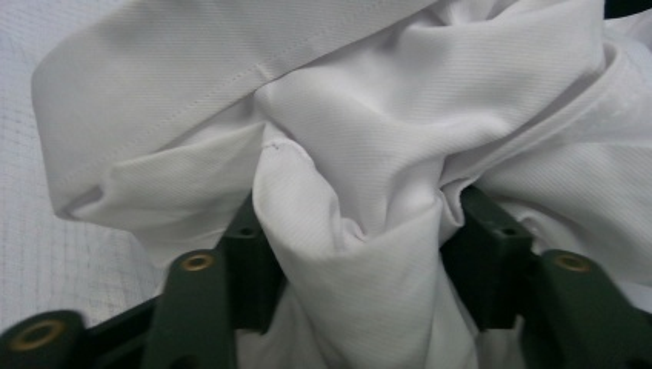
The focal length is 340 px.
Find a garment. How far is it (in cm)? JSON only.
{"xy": [351, 106], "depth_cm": 7.9}
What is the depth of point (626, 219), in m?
0.08
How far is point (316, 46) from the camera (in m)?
0.08
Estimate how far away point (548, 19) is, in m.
0.07
